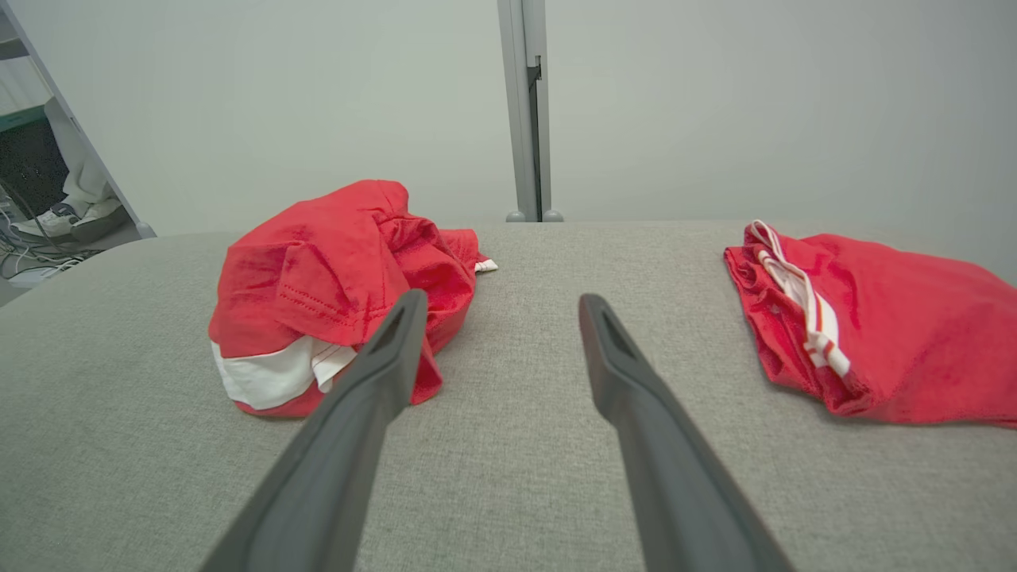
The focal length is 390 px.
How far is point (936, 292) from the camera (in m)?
0.23
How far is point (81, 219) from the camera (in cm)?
146.0
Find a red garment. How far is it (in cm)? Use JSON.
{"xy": [322, 267], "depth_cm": 21.1}
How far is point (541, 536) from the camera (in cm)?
17.1
